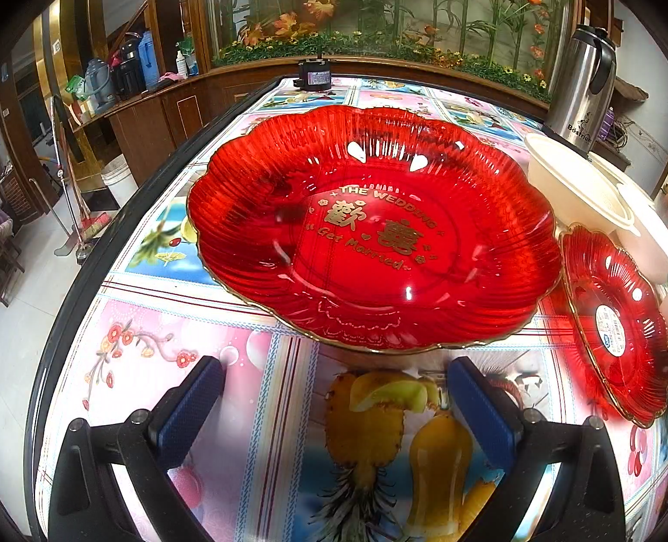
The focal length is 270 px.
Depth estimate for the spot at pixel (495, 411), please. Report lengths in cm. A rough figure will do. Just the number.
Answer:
7
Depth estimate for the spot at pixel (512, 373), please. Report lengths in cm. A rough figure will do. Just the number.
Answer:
11
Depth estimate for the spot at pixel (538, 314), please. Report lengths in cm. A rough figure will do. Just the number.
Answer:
13
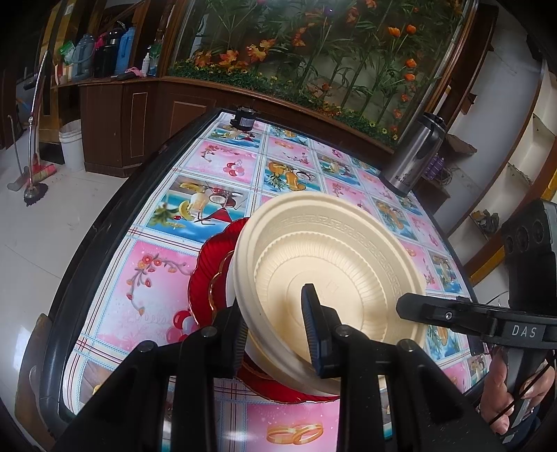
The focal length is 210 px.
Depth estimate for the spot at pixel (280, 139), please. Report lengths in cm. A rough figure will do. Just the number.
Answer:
58
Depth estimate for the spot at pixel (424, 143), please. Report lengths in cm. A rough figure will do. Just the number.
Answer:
49
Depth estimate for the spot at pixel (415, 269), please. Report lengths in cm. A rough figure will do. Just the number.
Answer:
15
